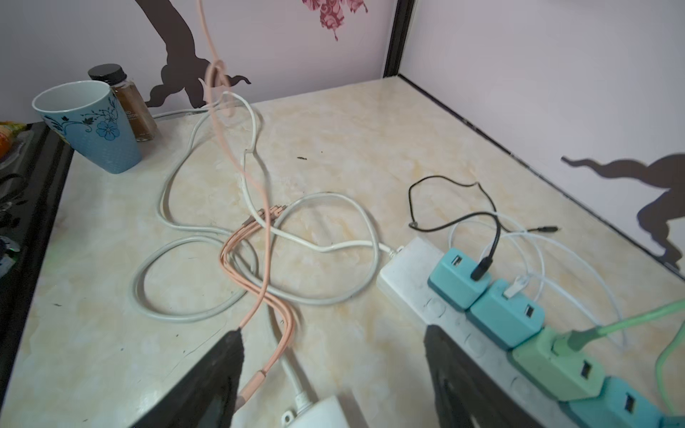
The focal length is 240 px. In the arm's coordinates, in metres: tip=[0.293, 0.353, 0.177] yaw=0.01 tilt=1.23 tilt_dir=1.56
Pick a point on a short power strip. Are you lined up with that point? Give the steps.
Short power strip: at (403, 277)
Spot straight below the gripper: (317, 400)
Error right in the picture ≈ 0.088 m
Error up in the picture ≈ 0.095 m
Picture right, in the arm's axes = (cos(yaw), sin(yaw)) = (cos(0.01), sin(0.01)) = (1.000, 0.010)
Picture up, in the arm's axes = (-sin(yaw), cos(yaw)) = (-0.010, 1.000)
Move = error right × picture right + error up × picture up = 0.088 × (1.000, 0.010) + 0.095 × (-0.010, 1.000) = (0.087, 0.096) m
New position = tip + move = (0.293, 0.353) + (0.087, 0.096) = (0.380, 0.449) m
Length of the move = √(0.087² + 0.096²) = 0.130 m
Lined up (within 0.02 m)? 0.130 ≥ 0.02, so no
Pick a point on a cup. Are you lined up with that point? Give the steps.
Cup: at (75, 112)
Spot straight below the gripper: (317, 400)
Error right in the picture ≈ -0.307 m
Error up in the picture ≈ 0.251 m
Picture right, in the arm's axes = (cos(yaw), sin(yaw)) = (cos(0.01), sin(0.01)) = (1.000, 0.010)
Picture up, in the arm's axes = (-sin(yaw), cos(yaw)) = (-0.010, 1.000)
Move = error right × picture right + error up × picture up = -0.307 × (1.000, 0.010) + 0.251 × (-0.010, 1.000) = (-0.310, 0.248) m
New position = tip + move = (0.293, 0.353) + (-0.310, 0.248) = (-0.017, 0.601) m
Length of the move = √((-0.310)² + 0.248²) = 0.397 m
Lined up (within 0.02 m)? 0.397 ≥ 0.02, so no
